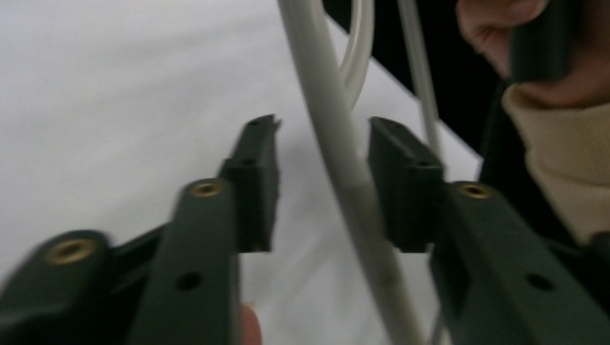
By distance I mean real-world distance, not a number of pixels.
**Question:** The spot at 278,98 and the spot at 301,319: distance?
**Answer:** It comes to 0.182 meters.

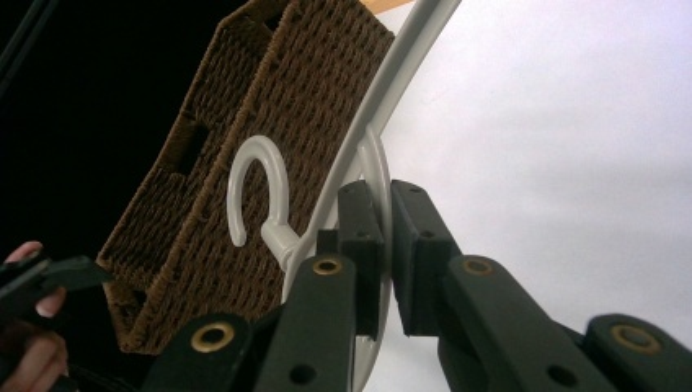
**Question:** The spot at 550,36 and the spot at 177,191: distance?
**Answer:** It comes to 0.477 meters.

